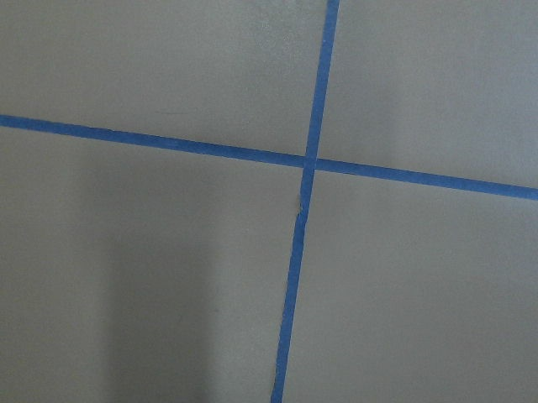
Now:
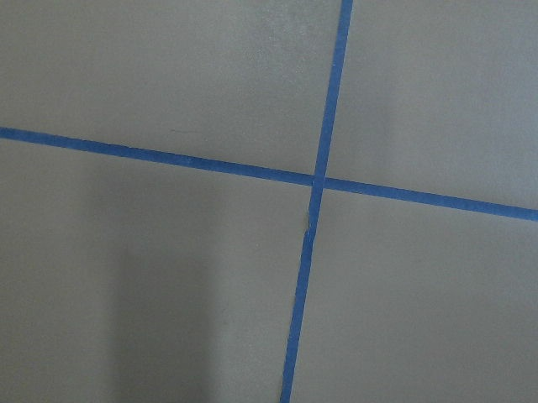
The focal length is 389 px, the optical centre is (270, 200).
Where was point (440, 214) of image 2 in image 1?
[436, 194]
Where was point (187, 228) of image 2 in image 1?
[175, 213]
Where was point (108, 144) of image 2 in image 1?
[92, 128]
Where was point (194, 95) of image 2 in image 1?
[180, 75]
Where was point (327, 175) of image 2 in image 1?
[318, 155]
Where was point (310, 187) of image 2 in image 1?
[301, 169]
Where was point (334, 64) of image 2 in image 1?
[323, 40]
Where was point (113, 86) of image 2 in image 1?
[96, 68]
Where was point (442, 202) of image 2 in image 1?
[438, 182]
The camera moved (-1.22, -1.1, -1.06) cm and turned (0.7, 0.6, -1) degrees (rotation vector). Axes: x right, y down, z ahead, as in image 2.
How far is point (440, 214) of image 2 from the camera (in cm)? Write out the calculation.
Match in image 1: (436, 194)
Lens distortion: small
Without the rotation = (436, 194) rotated by (-0.7, -0.6, 1) degrees = (431, 202)
Shift in y = 202 - 214 = -12 px
Pixels from centre = 202 - 200 = 2 px
Depth = (focal length * move down - pixels from centre * move ahead) / shift = (389 * (-1.1) - 2 * (-1.06)) / (-12) = (-427.9 - (-2.12)) / (-12) = -425.78 / (-12) = 35.5 cm
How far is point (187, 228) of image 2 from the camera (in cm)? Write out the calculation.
Match in image 1: (175, 213)
Lens distortion: small
Without the rotation = (175, 213) rotated by (-0.7, -0.6, 1) degrees = (170, 216)
Shift in x = 170 - 187 = -17 px
Pixels from centre = 170 - 270 = -100 px
Depth = (focal length * move right - pixels from centre * move ahead) / shift = (389 * (-1.22) - (-100) * (-1.06)) / (-17) = (-474.58 - 106) / (-17) = -580.58 / (-17) = 34.2 cm
